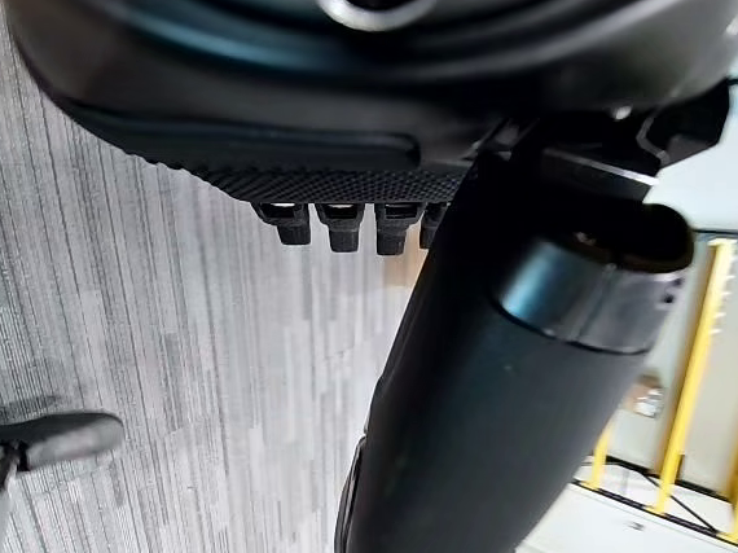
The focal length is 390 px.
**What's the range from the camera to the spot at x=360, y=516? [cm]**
Approximately 7.5 centimetres.

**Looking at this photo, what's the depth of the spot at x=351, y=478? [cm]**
8.3 centimetres from the camera.

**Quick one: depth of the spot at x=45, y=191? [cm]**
It's roughly 52.3 centimetres from the lens.

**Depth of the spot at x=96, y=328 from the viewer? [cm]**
It's roughly 59.8 centimetres from the lens.

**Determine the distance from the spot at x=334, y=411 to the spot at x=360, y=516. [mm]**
~1127 millimetres

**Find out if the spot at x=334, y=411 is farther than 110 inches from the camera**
No.

